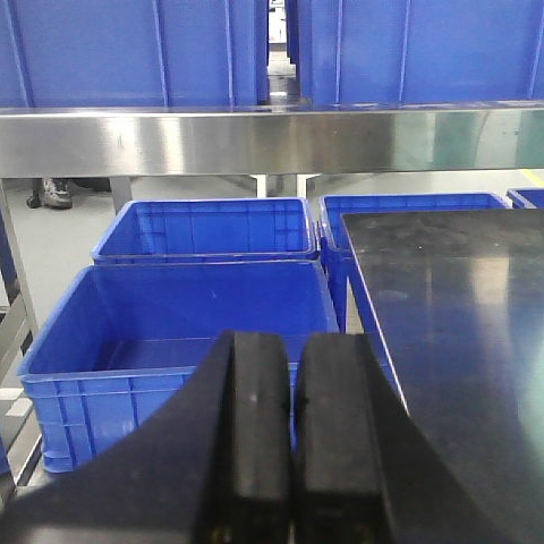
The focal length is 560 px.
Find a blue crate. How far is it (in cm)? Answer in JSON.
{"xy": [246, 229], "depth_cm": 125.0}
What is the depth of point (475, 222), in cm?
54.9
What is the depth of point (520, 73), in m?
0.61
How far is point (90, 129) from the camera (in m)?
0.49
